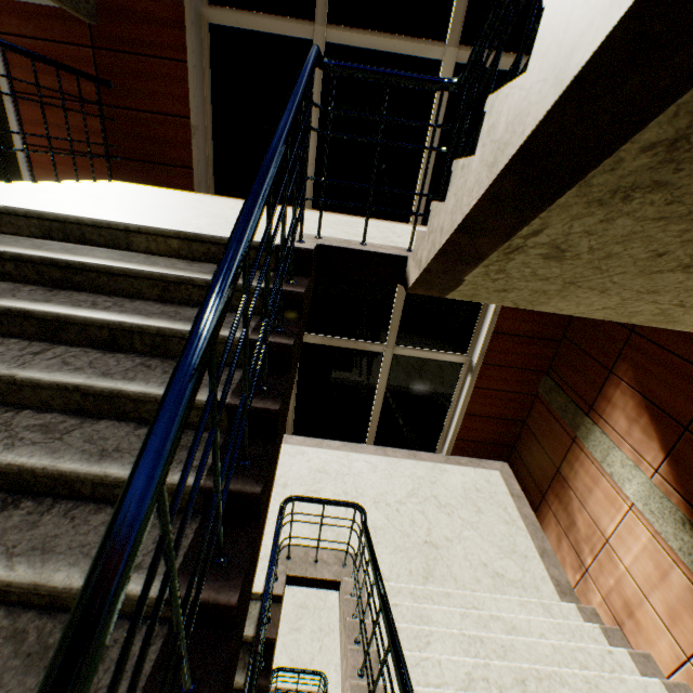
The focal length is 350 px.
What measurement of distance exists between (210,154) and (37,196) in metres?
2.18

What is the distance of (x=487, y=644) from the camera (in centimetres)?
294

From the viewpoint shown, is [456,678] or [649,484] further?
[649,484]

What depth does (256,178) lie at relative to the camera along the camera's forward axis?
3.64 ft

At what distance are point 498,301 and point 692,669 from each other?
3365 millimetres

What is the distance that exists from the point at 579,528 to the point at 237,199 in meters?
5.59

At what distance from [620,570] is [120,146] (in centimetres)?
700

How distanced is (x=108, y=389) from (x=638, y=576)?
15.1 ft

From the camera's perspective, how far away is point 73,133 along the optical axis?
3939mm

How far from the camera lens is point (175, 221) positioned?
2262 mm

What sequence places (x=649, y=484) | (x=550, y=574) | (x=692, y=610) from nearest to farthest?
(x=692, y=610) → (x=649, y=484) → (x=550, y=574)

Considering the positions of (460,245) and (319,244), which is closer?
(460,245)

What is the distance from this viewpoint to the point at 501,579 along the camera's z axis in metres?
4.00

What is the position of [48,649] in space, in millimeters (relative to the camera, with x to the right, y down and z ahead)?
(-941, 954, 1093)

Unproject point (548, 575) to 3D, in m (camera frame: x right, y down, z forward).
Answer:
(2.40, 2.73, 4.12)

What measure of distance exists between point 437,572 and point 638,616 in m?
1.82

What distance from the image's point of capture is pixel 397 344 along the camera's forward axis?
514 centimetres

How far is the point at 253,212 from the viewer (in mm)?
1021

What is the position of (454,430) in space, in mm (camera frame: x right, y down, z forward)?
(1724, 1342, 5543)

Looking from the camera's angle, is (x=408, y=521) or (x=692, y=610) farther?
(x=408, y=521)

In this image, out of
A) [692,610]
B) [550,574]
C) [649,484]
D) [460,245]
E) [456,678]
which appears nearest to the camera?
[460,245]

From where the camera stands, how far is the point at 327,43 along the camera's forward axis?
366 centimetres

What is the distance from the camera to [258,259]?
1.19 metres
